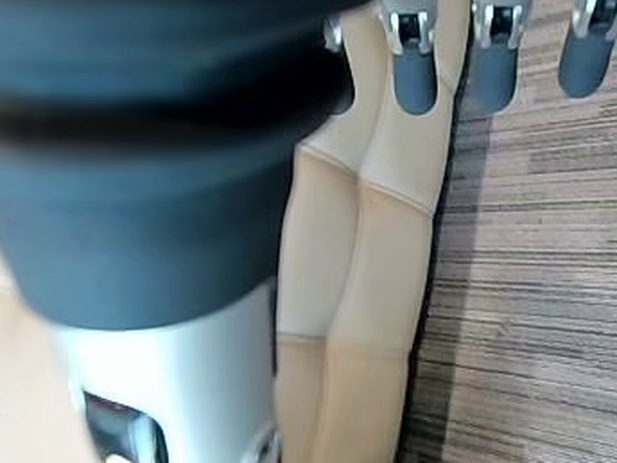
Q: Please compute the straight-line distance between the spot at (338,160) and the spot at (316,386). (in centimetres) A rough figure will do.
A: 23 cm.
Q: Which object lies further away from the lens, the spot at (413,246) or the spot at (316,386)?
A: The spot at (413,246).
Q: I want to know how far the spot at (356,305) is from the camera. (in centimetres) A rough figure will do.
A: 61 cm.
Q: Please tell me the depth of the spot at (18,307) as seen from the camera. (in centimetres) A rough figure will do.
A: 66 cm.
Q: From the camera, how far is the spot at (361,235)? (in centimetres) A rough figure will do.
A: 61 cm.
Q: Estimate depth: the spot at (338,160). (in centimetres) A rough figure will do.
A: 58 cm.
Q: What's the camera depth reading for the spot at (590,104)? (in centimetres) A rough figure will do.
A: 66 cm.
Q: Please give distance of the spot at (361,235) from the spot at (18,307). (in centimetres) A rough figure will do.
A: 37 cm.
